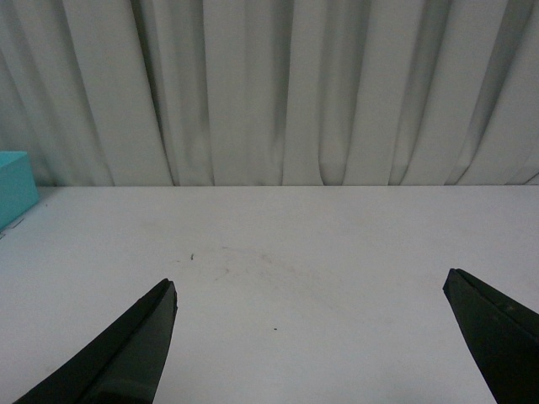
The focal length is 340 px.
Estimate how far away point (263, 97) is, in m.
0.58
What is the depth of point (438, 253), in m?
0.52
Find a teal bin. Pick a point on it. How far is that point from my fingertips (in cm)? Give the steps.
Where the fingertips would meet: at (296, 281), depth ≈ 10.0 cm
Teal bin: at (19, 195), depth ≈ 59.4 cm
Ahead = object depth - fingertip depth = 59.4 - 10.0 = 49.4 cm
Right of the fingertips ≈ -45.5 cm
Down from the fingertips ≈ -4.1 cm
Straight-line distance = √(ahead² + right² + down²) = √(49.4² + (-45.5)² + (-4.1)²) = 67.3 cm
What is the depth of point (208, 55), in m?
0.53
